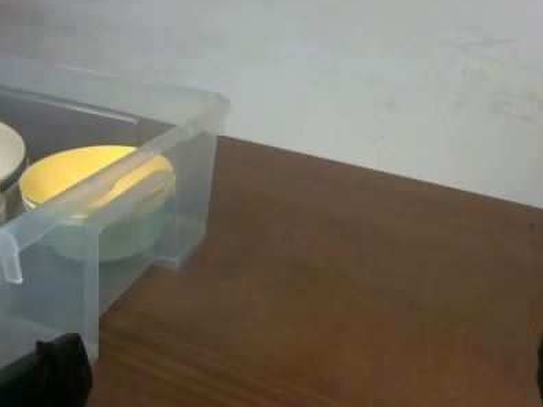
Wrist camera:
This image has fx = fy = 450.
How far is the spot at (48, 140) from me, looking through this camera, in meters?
The depth is 0.478 m.

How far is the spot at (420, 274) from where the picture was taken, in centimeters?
That's 41.5 cm.

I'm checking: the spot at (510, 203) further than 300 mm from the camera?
Yes.

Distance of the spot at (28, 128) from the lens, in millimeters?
Roughly 481 mm.

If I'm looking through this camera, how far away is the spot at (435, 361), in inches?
It's roughly 12.8 in from the lens.

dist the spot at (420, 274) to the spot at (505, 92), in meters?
About 0.266 m, straight-line.

